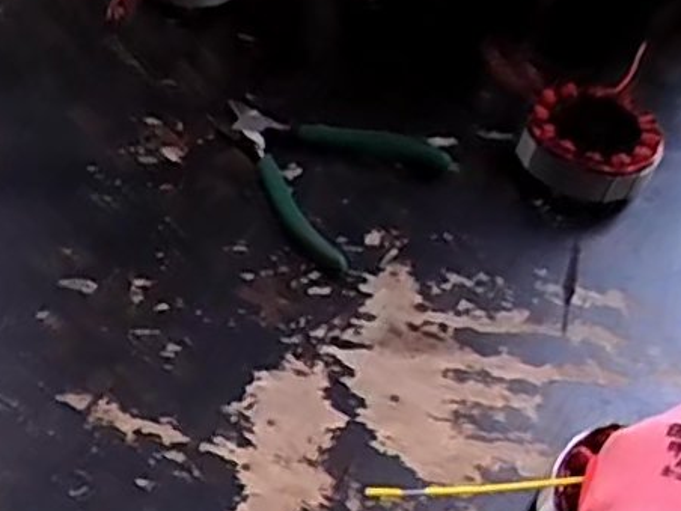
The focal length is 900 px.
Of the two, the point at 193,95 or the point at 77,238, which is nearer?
the point at 77,238

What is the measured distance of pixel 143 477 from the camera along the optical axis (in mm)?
410

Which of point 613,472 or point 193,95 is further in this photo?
point 193,95

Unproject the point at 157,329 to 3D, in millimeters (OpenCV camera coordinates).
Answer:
(-97, 39, 468)

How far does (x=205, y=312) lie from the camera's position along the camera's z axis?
48.3cm

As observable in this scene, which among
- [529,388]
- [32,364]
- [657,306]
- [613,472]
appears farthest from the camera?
[657,306]

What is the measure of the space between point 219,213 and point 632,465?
273 mm

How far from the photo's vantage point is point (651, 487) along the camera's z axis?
36.6 centimetres

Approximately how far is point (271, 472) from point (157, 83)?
0.304 meters

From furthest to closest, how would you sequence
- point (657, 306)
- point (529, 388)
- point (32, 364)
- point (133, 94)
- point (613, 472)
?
point (133, 94) → point (657, 306) → point (529, 388) → point (32, 364) → point (613, 472)

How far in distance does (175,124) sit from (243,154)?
0.050m

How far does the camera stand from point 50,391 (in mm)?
434

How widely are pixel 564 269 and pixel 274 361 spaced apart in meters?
0.192

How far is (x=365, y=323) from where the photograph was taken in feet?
1.639

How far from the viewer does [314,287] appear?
0.512 m

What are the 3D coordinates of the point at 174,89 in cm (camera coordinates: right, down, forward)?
(-11.3, -11.3, 60.5)

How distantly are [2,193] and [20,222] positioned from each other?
0.027 metres

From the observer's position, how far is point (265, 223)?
0.536 meters

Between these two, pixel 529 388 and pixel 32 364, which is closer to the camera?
pixel 32 364

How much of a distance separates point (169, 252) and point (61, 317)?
3.00 inches

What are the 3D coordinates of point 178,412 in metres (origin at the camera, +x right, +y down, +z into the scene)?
(-0.080, 0.077, 0.437)

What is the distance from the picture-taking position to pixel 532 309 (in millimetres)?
529

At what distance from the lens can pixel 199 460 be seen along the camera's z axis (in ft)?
1.386
